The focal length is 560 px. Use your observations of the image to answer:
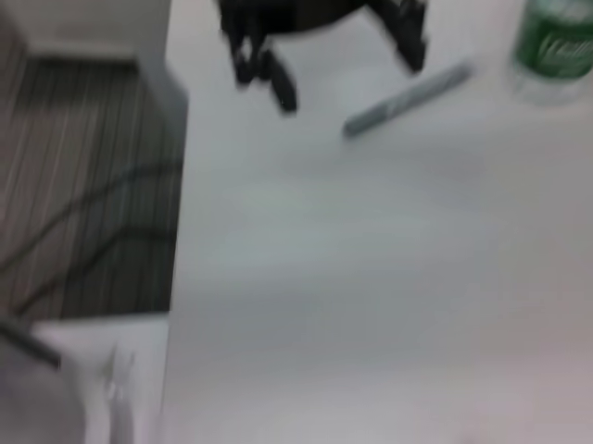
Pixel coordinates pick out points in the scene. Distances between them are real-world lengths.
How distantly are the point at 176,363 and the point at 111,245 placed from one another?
95.8 cm

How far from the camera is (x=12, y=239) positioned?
1.27 metres

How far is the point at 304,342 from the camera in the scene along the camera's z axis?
1.133ft

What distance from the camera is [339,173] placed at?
409 mm

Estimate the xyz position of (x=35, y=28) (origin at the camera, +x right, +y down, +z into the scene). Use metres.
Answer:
(-0.641, -0.469, 1.360)

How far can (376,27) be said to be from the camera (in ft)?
1.60

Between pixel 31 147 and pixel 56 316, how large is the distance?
486mm

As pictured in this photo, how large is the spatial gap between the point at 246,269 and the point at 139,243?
3.012 ft

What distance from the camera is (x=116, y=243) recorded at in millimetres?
1240

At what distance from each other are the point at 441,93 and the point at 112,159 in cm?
109.1

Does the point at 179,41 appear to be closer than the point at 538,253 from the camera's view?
No

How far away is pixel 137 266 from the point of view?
3.955 feet

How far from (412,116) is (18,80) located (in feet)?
4.72

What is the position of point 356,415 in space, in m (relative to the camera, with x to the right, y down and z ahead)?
(0.030, 0.110, 0.320)

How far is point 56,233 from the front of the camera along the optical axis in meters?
1.27

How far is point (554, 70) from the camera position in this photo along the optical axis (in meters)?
0.39

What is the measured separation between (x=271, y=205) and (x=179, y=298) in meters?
0.09

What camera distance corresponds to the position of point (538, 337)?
334 millimetres

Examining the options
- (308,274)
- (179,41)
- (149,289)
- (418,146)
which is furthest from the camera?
(149,289)

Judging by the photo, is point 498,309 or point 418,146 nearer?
point 498,309

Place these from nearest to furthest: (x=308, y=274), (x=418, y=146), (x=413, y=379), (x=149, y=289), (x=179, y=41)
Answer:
(x=413, y=379) < (x=308, y=274) < (x=418, y=146) < (x=179, y=41) < (x=149, y=289)

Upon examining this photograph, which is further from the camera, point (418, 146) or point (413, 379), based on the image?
point (418, 146)

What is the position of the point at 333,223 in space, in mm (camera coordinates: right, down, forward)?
(21, 0, 388)
